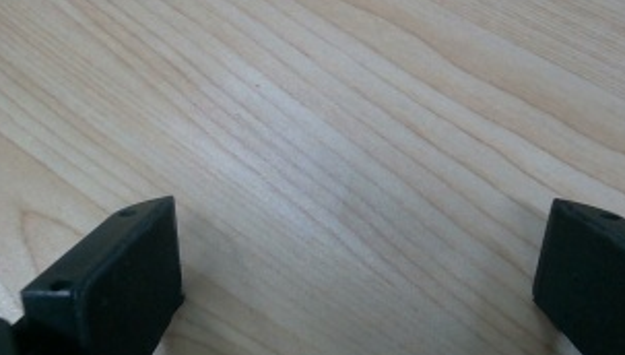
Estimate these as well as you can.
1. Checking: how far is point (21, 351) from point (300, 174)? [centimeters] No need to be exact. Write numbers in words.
seven centimetres
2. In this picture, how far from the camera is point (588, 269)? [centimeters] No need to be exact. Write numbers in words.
seven centimetres
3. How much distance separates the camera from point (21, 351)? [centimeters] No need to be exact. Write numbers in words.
six centimetres
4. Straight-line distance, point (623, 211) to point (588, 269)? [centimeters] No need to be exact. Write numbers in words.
five centimetres
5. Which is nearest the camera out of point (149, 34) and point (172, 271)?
point (172, 271)
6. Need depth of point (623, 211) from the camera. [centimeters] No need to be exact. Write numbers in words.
eleven centimetres
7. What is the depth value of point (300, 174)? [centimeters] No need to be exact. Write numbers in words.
twelve centimetres
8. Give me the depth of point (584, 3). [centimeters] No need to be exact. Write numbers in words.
fifteen centimetres
